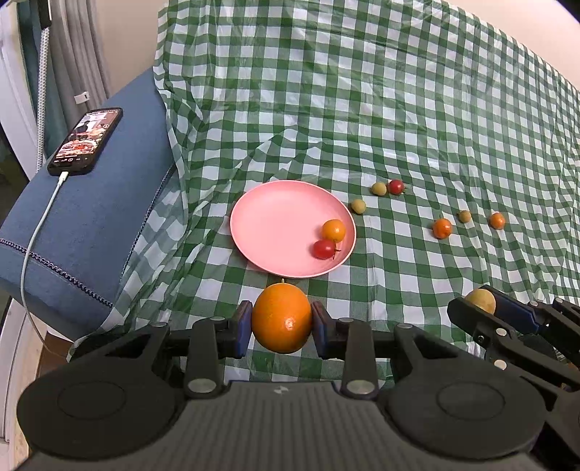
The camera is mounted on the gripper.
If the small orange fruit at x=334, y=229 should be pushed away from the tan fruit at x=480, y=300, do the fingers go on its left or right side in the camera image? Right
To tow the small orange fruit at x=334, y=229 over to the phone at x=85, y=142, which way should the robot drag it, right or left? Left
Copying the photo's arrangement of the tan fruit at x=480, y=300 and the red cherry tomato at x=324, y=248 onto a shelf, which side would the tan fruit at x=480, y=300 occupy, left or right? Right
